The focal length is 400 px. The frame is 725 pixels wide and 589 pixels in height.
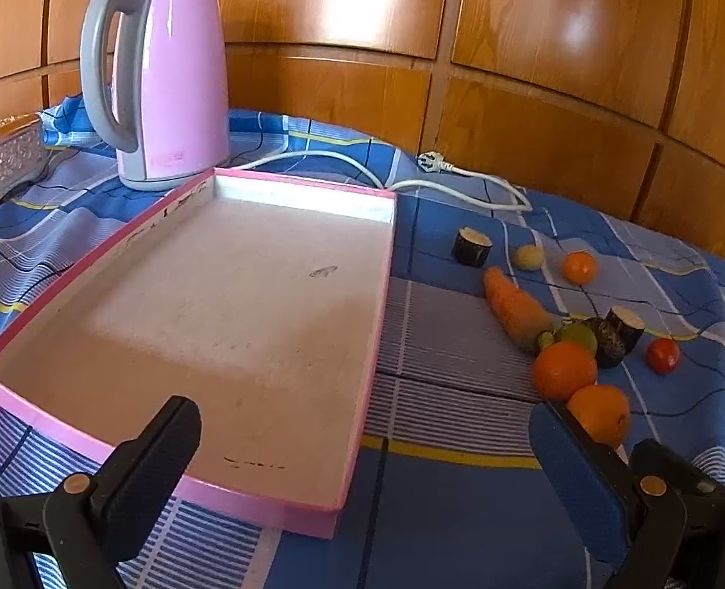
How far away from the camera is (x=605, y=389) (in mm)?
174

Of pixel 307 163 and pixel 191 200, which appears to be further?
pixel 307 163

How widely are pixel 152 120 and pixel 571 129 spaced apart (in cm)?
56.5

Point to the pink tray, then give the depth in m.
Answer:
(47, 401), 0.147 m

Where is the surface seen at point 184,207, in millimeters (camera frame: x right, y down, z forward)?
(-159, -77, 322)

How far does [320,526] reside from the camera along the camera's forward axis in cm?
11.7

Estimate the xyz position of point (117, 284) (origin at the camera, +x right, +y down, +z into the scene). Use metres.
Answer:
(-0.168, -0.005, 0.233)

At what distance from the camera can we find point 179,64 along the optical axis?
31.9 centimetres

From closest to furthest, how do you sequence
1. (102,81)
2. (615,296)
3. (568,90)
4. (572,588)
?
(572,588) < (102,81) < (615,296) < (568,90)

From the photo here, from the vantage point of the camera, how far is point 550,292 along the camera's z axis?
0.323 meters

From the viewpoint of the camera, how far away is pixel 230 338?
0.212 meters

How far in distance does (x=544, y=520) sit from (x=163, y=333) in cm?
22.0

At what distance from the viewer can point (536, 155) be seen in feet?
1.751

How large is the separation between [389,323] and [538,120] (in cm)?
44.9

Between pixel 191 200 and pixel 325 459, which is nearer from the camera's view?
pixel 325 459

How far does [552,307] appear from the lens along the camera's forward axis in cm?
30.2

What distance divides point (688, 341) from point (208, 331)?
1.344ft

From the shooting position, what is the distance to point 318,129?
535 mm
